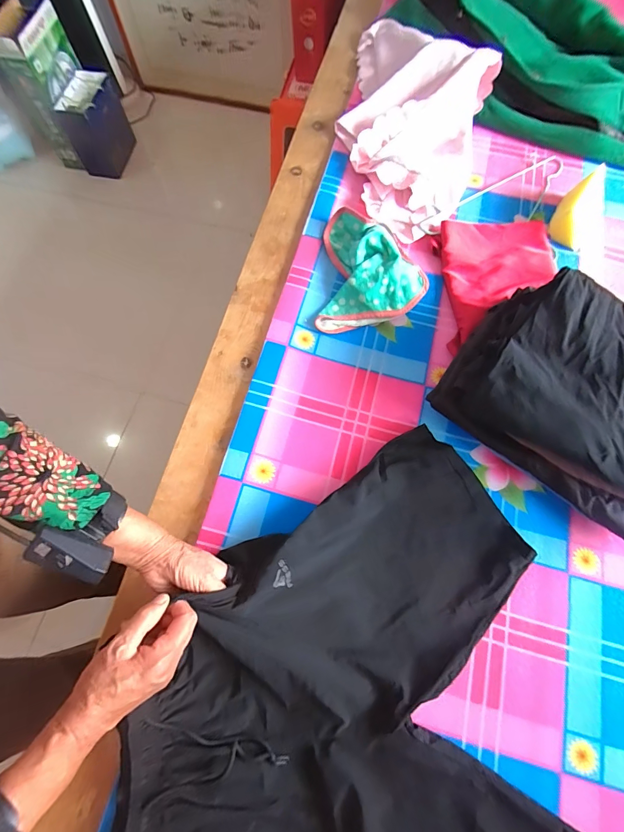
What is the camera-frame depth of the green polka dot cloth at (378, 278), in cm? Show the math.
Edges: (343, 206), (343, 332)
True size across the line of sight: about 22.7 cm
Size in pixels = 332 - 206 = 126 px
Focal length: about 370 px
Distance from the camera = focal length * true size / size in pixels = 370 * 22.7 / 126 = 66.7 cm
